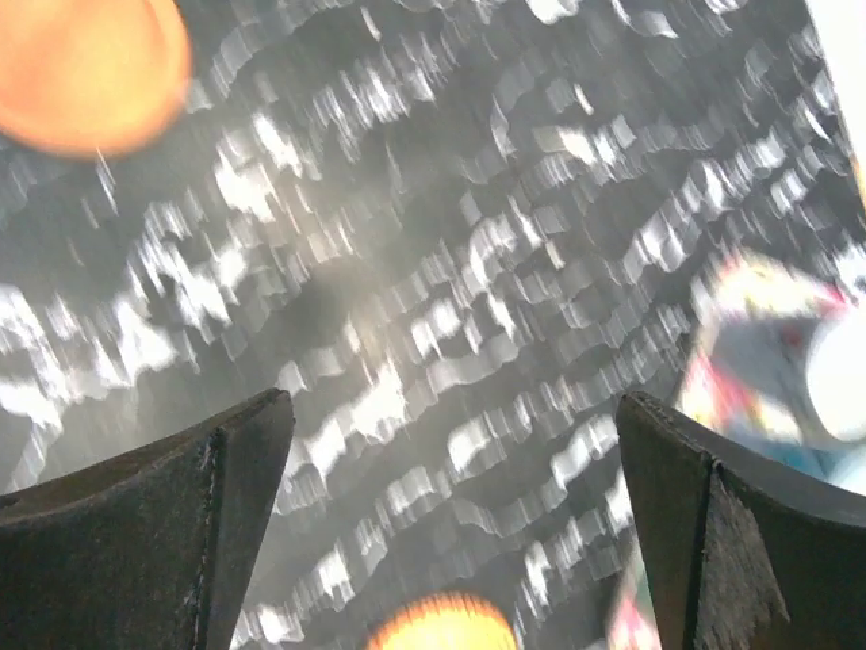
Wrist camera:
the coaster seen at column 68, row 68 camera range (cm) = 23.4
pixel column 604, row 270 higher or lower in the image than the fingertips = higher
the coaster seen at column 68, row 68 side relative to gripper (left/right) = left
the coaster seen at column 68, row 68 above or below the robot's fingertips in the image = above
